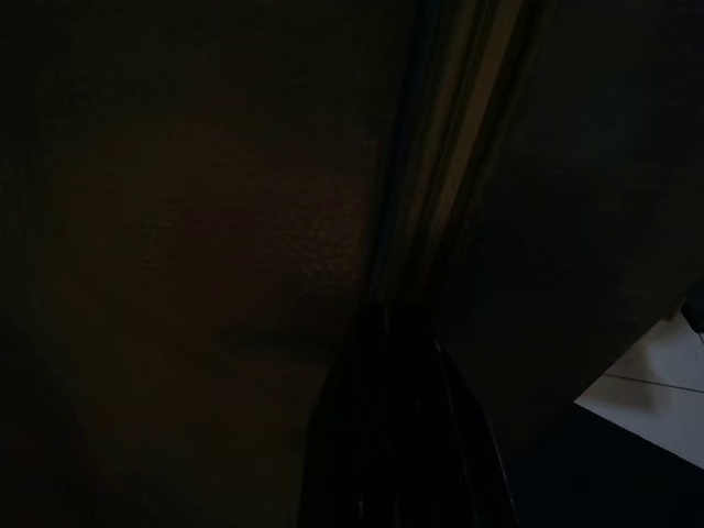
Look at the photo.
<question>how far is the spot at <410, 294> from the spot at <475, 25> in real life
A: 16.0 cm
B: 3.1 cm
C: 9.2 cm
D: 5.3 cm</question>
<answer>D</answer>
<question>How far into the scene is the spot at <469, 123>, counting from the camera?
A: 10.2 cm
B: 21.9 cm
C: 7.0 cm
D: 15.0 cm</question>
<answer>C</answer>
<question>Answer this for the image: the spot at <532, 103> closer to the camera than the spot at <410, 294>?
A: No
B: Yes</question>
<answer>B</answer>
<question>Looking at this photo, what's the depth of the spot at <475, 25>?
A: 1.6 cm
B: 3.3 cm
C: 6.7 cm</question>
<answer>C</answer>
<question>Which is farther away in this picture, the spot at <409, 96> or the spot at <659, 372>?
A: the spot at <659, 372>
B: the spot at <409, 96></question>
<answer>A</answer>
